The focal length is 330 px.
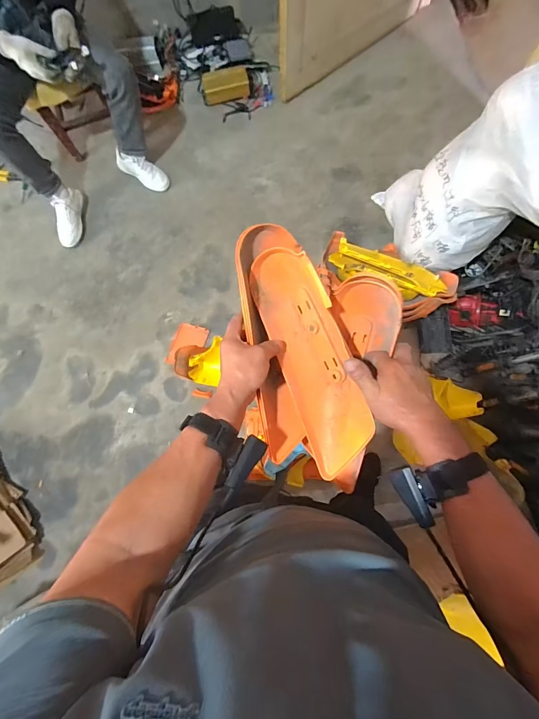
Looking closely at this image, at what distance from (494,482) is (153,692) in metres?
0.35

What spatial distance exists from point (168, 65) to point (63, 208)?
891 millimetres

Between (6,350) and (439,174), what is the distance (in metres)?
1.76

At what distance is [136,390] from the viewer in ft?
4.38

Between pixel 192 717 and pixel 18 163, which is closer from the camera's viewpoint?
pixel 192 717

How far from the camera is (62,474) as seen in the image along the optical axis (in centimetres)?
131.0

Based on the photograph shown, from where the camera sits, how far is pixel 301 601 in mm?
239

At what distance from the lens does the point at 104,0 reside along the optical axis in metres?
1.32

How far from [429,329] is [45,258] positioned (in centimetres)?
162.1

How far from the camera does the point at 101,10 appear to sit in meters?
1.34

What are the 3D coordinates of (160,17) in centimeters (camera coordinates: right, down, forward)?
(-47.6, -150.1, 144.2)

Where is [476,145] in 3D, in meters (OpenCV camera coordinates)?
(0.595, -0.616, 0.945)

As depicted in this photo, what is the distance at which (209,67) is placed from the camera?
4.822 feet

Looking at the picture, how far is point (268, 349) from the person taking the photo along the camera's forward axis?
17.93 inches

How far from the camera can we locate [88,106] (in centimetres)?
140.4

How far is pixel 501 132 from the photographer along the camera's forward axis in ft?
2.97

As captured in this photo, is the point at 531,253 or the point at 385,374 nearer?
the point at 385,374

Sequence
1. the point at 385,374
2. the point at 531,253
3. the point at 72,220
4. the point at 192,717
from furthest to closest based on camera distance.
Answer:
1. the point at 72,220
2. the point at 531,253
3. the point at 385,374
4. the point at 192,717

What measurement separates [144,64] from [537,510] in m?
2.32

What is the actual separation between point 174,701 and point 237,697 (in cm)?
3.2

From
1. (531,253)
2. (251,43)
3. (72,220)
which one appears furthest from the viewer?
(251,43)

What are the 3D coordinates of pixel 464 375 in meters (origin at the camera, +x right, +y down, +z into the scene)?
(0.736, 0.061, 1.240)

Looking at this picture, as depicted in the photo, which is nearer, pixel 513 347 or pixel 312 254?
pixel 513 347
